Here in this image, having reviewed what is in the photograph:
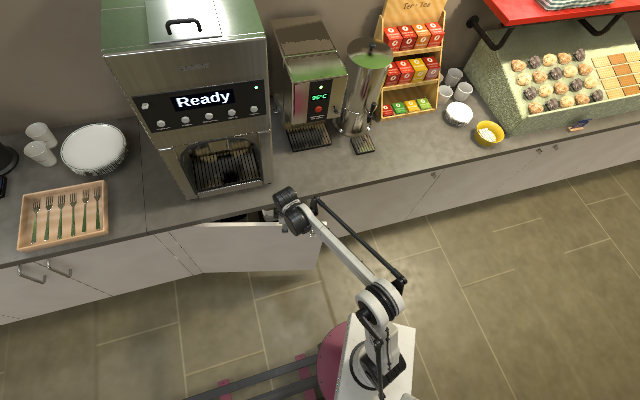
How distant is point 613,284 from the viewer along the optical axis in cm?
231.2

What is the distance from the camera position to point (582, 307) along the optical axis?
2.21 m

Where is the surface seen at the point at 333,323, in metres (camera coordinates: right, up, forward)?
(0.084, -0.769, 2.010)

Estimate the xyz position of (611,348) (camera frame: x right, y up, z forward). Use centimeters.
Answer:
(189.4, -96.5, 209.8)

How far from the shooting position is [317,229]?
1.11m

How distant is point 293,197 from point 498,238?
6.227 feet

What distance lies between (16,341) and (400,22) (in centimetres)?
264.6

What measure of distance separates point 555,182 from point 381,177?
2.05 m

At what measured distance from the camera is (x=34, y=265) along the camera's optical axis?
1.31 metres

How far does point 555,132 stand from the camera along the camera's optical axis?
176.5 cm

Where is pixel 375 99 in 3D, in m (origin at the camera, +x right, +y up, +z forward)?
(0.245, 0.444, 1.426)

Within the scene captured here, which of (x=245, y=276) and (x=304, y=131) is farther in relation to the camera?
(x=245, y=276)

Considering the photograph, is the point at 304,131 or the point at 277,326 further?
the point at 277,326

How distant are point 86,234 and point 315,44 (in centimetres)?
114.4

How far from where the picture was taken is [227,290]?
204.3 centimetres

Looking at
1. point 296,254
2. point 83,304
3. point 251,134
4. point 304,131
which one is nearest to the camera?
point 251,134

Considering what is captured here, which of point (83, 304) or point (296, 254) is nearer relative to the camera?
point (296, 254)

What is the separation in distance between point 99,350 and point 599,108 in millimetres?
3057

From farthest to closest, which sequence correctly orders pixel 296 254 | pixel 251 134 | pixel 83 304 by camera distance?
pixel 83 304, pixel 296 254, pixel 251 134

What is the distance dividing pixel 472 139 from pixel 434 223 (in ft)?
2.87

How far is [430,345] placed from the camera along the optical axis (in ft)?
6.57

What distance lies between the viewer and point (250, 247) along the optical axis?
162.7 cm

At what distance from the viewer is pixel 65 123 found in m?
1.48
